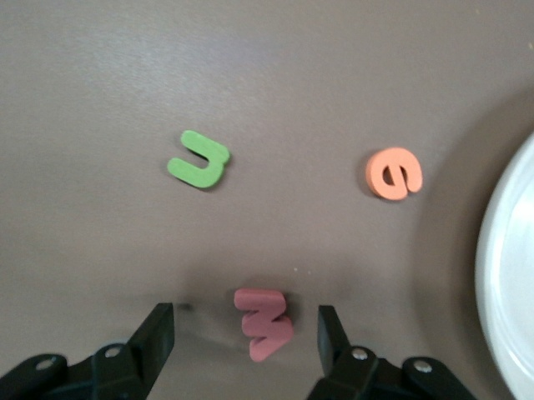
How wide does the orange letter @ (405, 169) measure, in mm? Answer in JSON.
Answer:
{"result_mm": 27}
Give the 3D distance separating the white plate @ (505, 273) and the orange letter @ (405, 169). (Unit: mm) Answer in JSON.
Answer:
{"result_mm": 74}
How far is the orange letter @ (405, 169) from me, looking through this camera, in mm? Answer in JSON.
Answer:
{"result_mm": 159}
